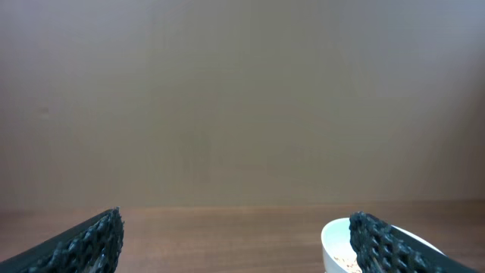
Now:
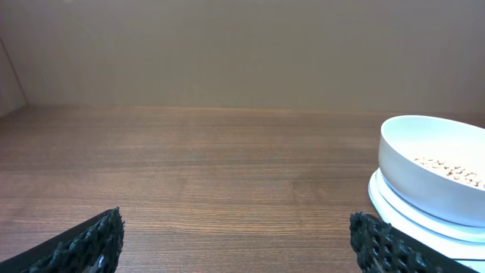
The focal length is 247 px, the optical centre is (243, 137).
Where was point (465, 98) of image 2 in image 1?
[396, 188]
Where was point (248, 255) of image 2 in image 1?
out of view
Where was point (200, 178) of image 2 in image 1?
out of view
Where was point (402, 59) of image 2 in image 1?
[340, 160]
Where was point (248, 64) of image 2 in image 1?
[210, 168]
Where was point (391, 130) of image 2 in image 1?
[332, 234]
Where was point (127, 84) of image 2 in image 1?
[91, 189]
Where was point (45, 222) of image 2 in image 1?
out of view
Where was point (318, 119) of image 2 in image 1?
[276, 216]
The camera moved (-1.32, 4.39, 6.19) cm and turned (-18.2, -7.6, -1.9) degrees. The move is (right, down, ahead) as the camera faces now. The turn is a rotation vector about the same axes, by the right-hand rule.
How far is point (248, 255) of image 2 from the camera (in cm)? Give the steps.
Match in image 1: out of view, so can't triangulate
Depth: about 26.9 cm
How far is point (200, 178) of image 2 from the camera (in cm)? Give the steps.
Match in image 1: out of view, so can't triangulate
Depth: about 37.9 cm
